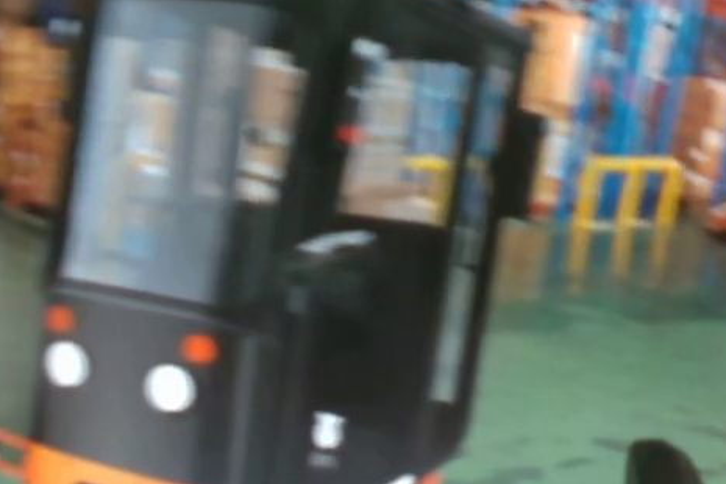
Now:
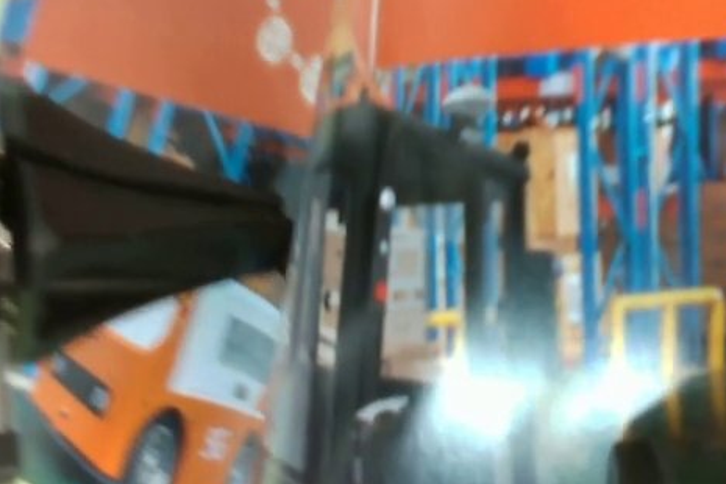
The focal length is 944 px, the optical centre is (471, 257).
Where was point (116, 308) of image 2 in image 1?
out of view
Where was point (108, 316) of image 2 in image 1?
out of view
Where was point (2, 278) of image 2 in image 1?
out of view
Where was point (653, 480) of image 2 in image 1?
on the gripper
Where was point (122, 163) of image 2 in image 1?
out of view
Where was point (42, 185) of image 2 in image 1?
out of view
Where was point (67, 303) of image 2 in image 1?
out of view
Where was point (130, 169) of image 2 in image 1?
out of view
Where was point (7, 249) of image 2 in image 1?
out of view
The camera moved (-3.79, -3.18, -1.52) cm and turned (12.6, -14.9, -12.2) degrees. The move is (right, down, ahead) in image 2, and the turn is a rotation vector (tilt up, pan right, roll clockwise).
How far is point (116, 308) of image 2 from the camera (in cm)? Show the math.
Same point in image 1: out of view, so can't triangulate
Estimated depth ≈ 26.4 cm
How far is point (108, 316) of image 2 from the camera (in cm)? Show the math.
Same point in image 1: out of view, so can't triangulate
Estimated depth ≈ 26.5 cm
